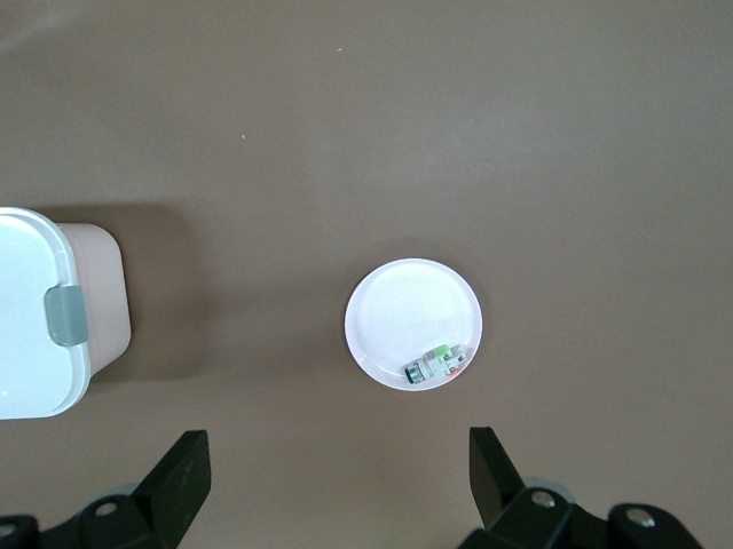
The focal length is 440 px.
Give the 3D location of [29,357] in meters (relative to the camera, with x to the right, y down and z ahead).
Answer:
(-0.376, 0.090, 0.486)

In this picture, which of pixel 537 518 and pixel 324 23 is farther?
pixel 324 23

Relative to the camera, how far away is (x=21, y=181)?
0.614 m

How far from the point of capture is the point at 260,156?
59.0 centimetres

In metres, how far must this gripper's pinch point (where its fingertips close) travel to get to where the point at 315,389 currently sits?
0.490

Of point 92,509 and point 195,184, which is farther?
point 195,184

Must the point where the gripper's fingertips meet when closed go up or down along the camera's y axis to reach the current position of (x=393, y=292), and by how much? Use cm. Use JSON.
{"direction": "up", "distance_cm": 3.8}

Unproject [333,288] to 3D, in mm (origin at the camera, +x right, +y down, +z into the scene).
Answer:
(-49, 17, 614)

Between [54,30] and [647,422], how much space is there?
0.967 meters

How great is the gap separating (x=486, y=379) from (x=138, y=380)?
507 millimetres

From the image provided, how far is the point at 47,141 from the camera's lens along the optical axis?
23.74 inches

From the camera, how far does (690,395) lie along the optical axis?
60.9cm

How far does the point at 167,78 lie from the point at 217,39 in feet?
0.273

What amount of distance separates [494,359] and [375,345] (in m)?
0.167

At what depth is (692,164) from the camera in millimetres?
561

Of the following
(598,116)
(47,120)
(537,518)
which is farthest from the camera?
(47,120)

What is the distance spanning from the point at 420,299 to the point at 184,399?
1.238 ft

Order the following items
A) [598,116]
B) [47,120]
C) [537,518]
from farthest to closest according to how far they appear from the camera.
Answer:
[47,120], [598,116], [537,518]

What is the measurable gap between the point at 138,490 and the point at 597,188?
1.987 ft

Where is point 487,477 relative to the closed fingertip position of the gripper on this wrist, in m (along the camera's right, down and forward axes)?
(0.045, -0.002, -0.038)

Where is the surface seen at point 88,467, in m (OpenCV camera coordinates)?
(-0.434, 0.296, 0.679)

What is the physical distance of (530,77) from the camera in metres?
0.556

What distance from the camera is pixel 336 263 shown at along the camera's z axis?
1.994ft

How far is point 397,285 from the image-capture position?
0.602 meters

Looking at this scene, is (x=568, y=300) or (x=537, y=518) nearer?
(x=537, y=518)

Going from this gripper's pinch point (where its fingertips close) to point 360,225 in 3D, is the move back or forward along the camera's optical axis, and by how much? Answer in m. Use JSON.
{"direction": "forward", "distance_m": 0.434}

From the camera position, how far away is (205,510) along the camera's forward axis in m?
0.679
